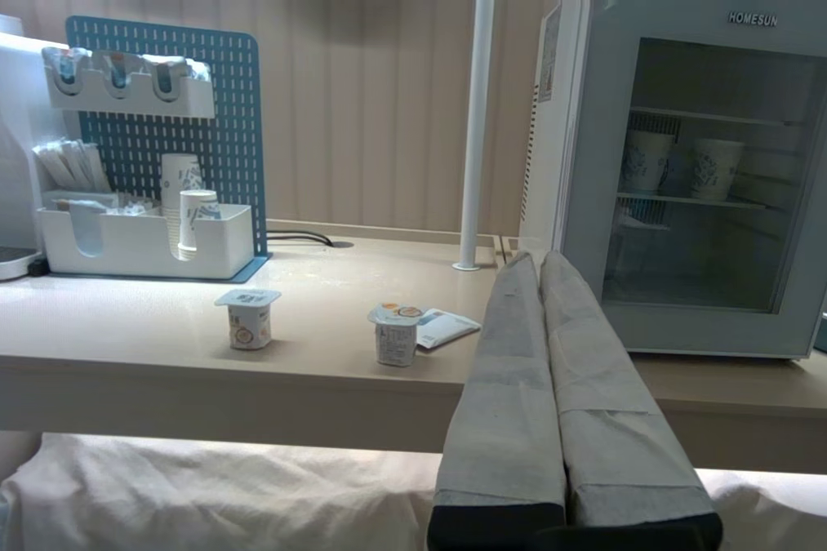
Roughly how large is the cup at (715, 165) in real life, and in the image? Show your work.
True size ≈ 8.6 cm
Opposite edges: (712, 199), (718, 140)
Apparent size = √((718 − 712)² + (199 − 140)²) = 59 px
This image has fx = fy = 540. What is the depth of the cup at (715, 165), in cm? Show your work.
Distance = focal length × true size ÷ apparent size = 540 × 8.6 ÷ 59 = 78.7 cm
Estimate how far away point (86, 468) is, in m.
0.86
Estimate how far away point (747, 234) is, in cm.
80.7
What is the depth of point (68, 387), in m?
0.61
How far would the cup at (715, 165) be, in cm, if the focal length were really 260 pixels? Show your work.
Distance = focal length × true size ÷ apparent size = 260 × 8.6 ÷ 59 = 37.9 cm
